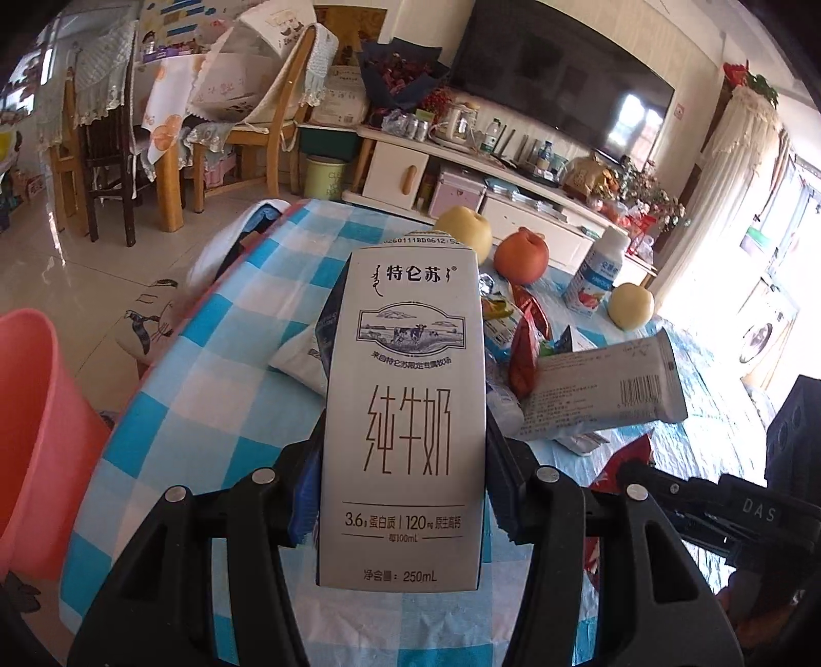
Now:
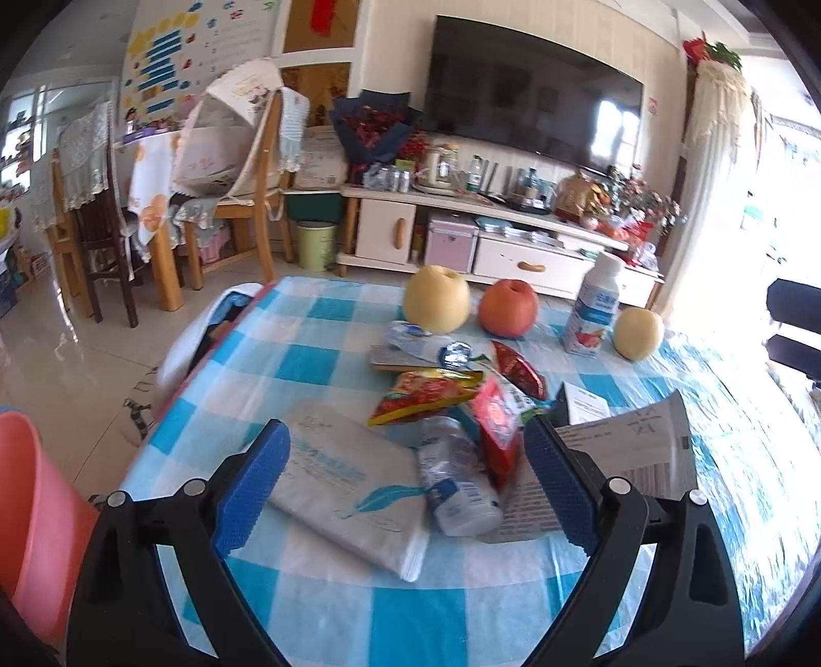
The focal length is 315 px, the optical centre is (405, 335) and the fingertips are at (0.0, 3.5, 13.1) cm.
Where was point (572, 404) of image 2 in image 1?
[575, 343]
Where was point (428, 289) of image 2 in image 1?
[459, 226]
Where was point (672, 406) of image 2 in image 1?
[660, 341]
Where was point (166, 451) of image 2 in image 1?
[201, 343]
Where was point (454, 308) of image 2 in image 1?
[479, 247]
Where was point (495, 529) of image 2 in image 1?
[517, 429]
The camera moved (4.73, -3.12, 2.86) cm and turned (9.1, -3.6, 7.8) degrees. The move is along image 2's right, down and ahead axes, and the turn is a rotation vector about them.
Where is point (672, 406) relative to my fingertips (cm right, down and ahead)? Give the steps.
In image 1: (660, 341)
Lens distortion: too large to triangulate
Depth: about 14.7 cm
Right of the camera: about 17.5 cm
Down from the camera: about 4.7 cm
Offset = (right, down, depth) - fingertips = (17.5, 4.7, 14.7) - (0.0, 3.5, 13.1) = (17.5, 1.2, 1.6) cm
If I closed now, would that point be between the fingertips? no
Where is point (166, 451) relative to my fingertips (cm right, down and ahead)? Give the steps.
In image 1: (201, 343)
Lens distortion: too large to triangulate
Depth: about 18.3 cm
Right of the camera: about -18.9 cm
Down from the camera: about 9.2 cm
Offset = (right, down, depth) - fingertips = (-18.9, 9.2, 18.3) - (0.0, 3.5, 13.1) = (-18.9, 5.7, 5.2) cm
If I closed now, would that point be between the fingertips? no
